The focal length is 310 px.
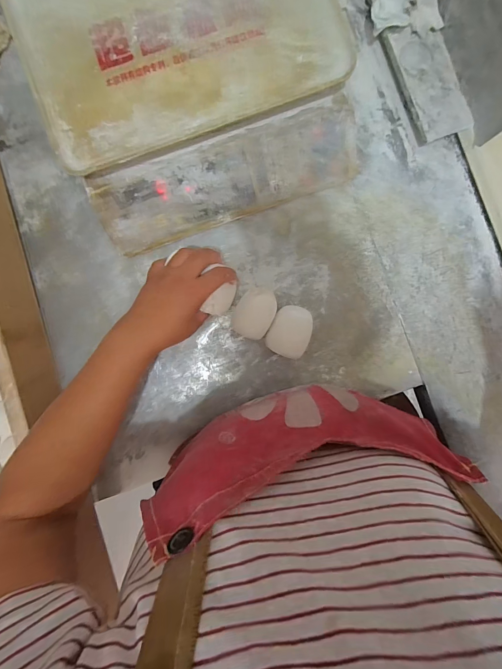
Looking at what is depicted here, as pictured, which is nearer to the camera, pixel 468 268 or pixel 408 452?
pixel 408 452

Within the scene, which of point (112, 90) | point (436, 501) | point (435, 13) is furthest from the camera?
point (435, 13)

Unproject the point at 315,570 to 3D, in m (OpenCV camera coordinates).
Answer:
(0.042, 0.151, 0.212)

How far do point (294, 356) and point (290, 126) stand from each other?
0.902 ft

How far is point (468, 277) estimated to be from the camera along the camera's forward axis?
1.400ft

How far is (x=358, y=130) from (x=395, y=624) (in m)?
0.50

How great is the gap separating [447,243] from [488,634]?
15.97 inches

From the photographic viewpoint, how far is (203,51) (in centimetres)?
31.2

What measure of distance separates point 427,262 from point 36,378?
0.54 m

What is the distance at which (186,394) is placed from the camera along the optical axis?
17.62 inches

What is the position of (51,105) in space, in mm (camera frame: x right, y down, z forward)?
(-215, -249, 320)

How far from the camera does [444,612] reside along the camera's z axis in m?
0.19

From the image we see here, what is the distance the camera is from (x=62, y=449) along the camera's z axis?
0.29 meters

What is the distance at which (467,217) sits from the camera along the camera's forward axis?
16.62 inches

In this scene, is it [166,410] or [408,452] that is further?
[166,410]

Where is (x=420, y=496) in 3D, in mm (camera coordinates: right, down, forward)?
(130, 122, 246)

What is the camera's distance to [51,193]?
0.42 metres

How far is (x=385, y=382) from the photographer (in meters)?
0.44

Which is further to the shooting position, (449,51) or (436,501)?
(449,51)

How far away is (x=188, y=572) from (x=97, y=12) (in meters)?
0.53

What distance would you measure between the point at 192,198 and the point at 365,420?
1.095ft

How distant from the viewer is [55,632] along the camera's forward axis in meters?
0.21

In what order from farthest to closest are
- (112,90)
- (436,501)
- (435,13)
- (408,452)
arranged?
(435,13) → (112,90) → (408,452) → (436,501)
